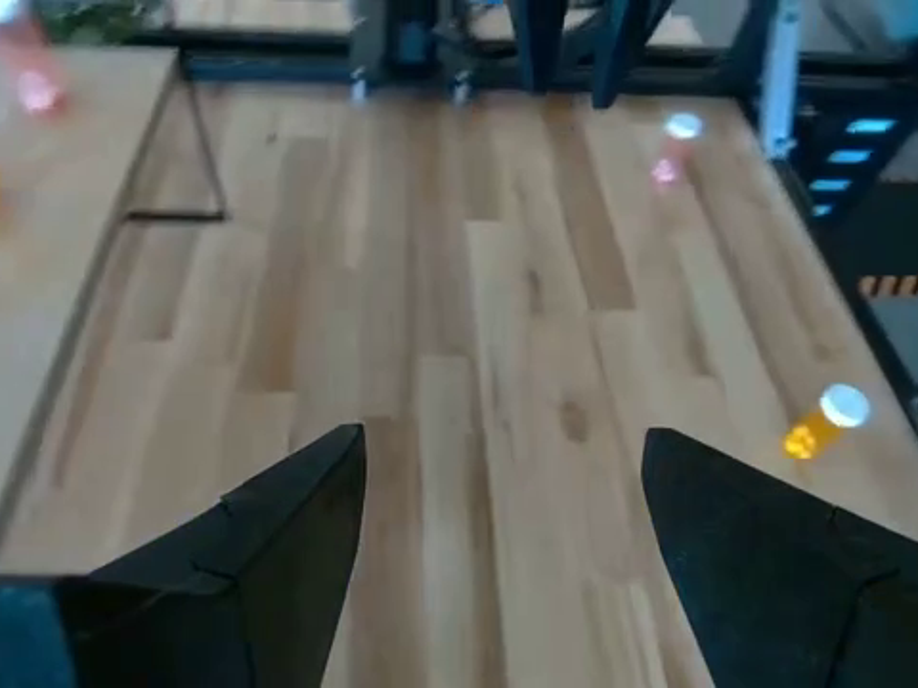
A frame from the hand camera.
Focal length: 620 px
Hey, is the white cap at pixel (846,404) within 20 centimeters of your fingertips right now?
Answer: No.
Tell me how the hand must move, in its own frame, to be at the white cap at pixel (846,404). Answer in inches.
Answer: 9.2 to the right, 4.4 down and 10.3 forward
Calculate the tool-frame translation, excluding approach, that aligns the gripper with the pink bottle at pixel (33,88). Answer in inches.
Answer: 10.1 to the left and 3.0 up
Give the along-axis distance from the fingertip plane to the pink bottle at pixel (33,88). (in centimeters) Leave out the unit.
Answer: 28.5
